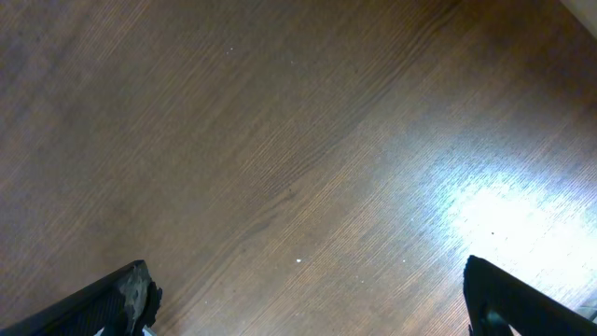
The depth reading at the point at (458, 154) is 36.6 centimeters.
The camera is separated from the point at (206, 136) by 36.2 centimeters.
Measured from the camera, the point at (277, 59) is 35.2 centimeters away.
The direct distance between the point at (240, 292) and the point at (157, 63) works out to 29.7 centimeters.
